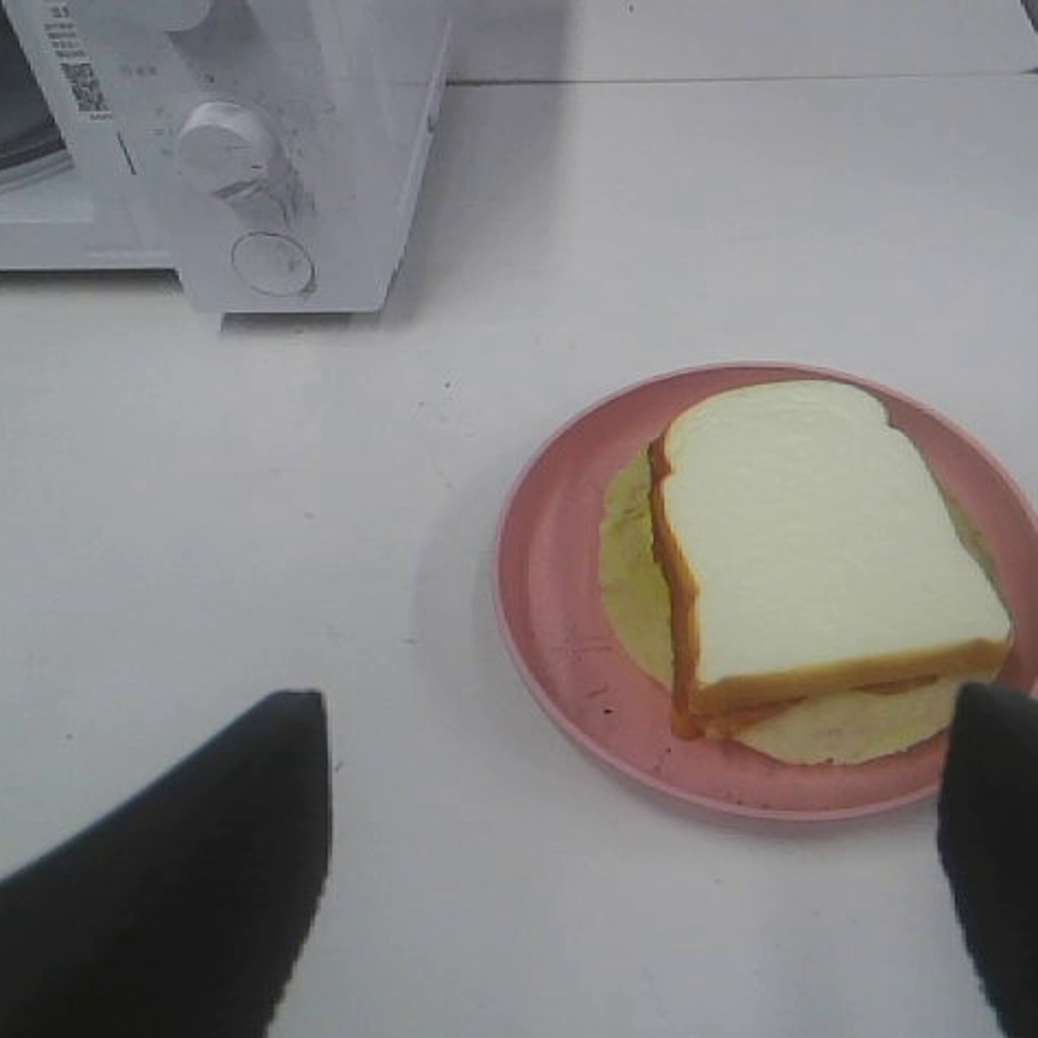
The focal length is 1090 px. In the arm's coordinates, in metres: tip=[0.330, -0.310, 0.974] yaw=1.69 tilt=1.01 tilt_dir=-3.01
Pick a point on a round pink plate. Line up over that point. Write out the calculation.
Round pink plate: at (562, 588)
Where the gripper would land: below the image
Error right in the image ≈ -0.025 m
Error up in the image ≈ 0.172 m
Image right, in the arm's axes = (cos(yaw), sin(yaw)) = (cos(1.69), sin(1.69)) = (-0.119, 0.993)
Image up, in the arm's axes = (-sin(yaw), cos(yaw)) = (-0.993, -0.119)
Move = error right × image right + error up × image up = -0.025 × (-0.119, 0.993) + 0.172 × (-0.993, -0.119) = (-0.168, -0.045) m
New position = tip + move = (0.330, -0.310) + (-0.168, -0.045) = (0.162, -0.355) m
Length of the move = √((-0.168)² + (-0.045)²) = 0.174 m
Lined up before moving (within 0.02 m)? 0.174 ≥ 0.02, so no
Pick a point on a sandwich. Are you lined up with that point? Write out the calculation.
Sandwich: at (824, 547)
Where the gripper would land: below the image
Error right in the image ≈ 0.069 m
Error up in the image ≈ 0.160 m
Image right, in the arm's axes = (cos(yaw), sin(yaw)) = (cos(1.69), sin(1.69)) = (-0.119, 0.993)
Image up, in the arm's axes = (-sin(yaw), cos(yaw)) = (-0.993, -0.119)
Move = error right × image right + error up × image up = 0.069 × (-0.119, 0.993) + 0.160 × (-0.993, -0.119) = (-0.167, 0.049) m
New position = tip + move = (0.330, -0.310) + (-0.167, 0.049) = (0.163, -0.261) m
Length of the move = √((-0.167)² + 0.049²) = 0.174 m
Lined up (within 0.02 m)? 0.174 ≥ 0.02, so no
